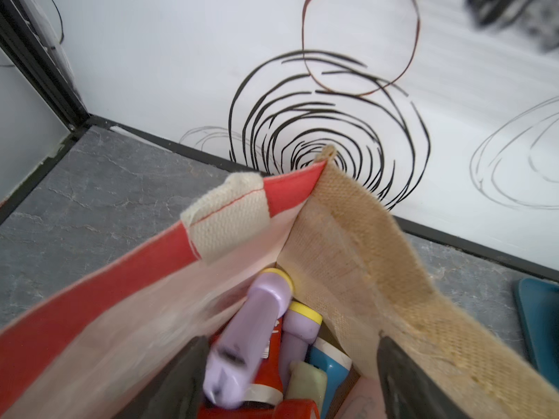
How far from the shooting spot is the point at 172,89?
35.9 centimetres

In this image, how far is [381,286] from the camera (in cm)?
12.1

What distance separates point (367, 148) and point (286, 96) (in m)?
0.14

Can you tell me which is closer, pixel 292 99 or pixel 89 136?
pixel 292 99

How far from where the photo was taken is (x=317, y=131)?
344 mm

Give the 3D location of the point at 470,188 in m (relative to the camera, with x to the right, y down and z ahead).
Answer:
(0.291, -0.030, 0.342)

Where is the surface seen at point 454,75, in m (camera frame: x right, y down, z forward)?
(0.187, -0.133, 0.240)

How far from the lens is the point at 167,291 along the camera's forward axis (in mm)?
123

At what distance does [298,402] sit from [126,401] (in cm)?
14.0

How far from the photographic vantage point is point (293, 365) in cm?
24.0

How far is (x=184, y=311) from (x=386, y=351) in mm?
132

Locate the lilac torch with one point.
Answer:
(246,336)

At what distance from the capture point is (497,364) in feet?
0.31

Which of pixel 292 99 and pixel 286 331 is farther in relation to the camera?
pixel 292 99

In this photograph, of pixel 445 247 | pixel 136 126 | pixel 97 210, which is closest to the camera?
pixel 97 210

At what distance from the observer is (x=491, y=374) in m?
0.10

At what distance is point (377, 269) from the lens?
4.77 inches

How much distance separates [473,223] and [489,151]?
155mm
